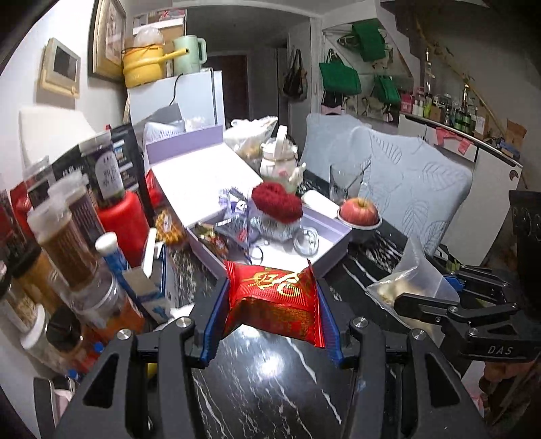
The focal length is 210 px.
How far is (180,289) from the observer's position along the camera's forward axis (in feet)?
1.05

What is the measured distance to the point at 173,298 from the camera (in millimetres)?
276

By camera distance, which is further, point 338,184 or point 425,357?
point 338,184

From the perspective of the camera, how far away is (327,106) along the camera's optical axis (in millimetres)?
1739

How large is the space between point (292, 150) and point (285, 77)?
2145mm

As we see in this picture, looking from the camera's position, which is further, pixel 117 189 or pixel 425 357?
pixel 117 189

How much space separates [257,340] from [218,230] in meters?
0.19

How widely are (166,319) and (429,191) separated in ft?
2.17

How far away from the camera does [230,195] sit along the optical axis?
0.42m

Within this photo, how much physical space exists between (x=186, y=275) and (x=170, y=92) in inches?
37.14

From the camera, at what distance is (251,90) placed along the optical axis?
323.9cm

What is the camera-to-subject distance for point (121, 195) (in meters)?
0.27

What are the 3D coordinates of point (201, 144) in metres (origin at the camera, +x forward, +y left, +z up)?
(0.505, 0.183, 0.227)

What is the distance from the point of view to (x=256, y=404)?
177 mm

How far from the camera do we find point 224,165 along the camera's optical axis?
49.2 cm

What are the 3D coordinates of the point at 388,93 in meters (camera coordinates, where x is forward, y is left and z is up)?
(1.736, -1.383, 1.566)

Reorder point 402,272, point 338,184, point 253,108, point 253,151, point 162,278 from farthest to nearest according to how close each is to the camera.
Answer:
point 253,108, point 253,151, point 338,184, point 162,278, point 402,272

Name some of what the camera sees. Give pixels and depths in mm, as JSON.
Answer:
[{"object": "teapot", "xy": [281, 161], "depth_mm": 484}, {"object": "red snack packet", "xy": [274, 300], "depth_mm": 91}, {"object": "red bottle", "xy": [121, 218], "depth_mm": 261}, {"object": "open lilac box", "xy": [332, 249], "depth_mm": 325}, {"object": "metal bowl", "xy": [361, 235], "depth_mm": 376}]
